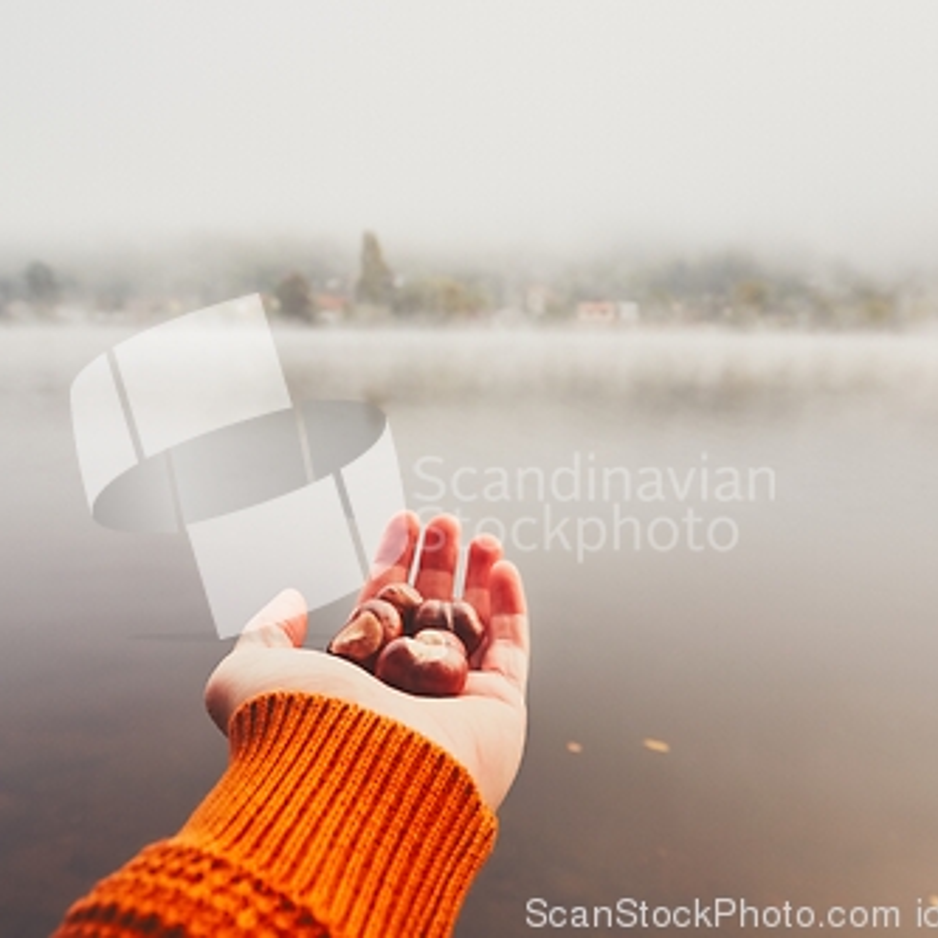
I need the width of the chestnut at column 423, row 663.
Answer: 3.1 cm
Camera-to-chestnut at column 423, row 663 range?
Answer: 30.3 cm
